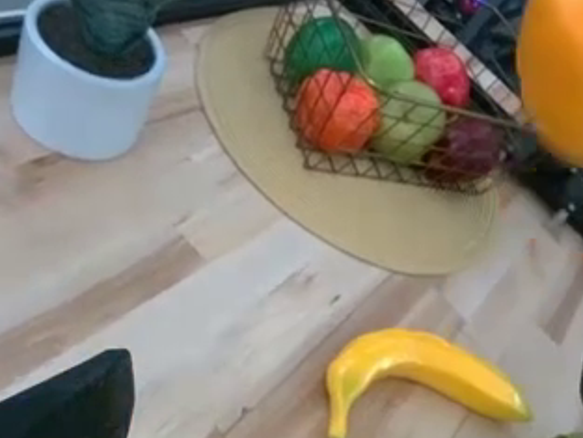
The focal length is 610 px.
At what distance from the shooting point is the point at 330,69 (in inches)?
22.82

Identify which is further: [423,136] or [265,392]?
[423,136]

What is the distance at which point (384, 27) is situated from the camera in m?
0.818

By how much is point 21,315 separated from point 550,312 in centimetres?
50.5

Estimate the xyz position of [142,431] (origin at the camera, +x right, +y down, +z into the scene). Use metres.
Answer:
(-0.087, 0.123, 0.342)

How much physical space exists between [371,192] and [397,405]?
0.729ft

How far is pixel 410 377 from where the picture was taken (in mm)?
454

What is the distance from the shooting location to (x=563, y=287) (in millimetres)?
661

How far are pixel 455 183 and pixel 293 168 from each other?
0.703ft

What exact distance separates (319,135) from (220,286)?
0.202m

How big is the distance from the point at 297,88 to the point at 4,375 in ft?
1.301

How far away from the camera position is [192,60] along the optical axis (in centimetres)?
59.0

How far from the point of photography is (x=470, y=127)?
610 mm

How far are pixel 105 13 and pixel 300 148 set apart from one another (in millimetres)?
244

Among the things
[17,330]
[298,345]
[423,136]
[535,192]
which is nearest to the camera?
[17,330]

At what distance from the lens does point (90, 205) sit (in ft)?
1.403

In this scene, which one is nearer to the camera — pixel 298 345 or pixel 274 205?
pixel 298 345

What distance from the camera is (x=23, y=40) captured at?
41.1 centimetres

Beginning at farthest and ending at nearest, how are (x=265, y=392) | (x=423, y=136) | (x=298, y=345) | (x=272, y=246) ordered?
1. (x=423, y=136)
2. (x=272, y=246)
3. (x=298, y=345)
4. (x=265, y=392)

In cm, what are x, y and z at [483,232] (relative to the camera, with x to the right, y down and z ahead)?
(20.6, 1.4, 64.5)

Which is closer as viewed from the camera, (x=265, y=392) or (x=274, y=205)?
(x=265, y=392)

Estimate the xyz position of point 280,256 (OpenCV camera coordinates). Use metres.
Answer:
(-0.009, 0.030, 0.484)

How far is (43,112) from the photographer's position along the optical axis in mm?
423
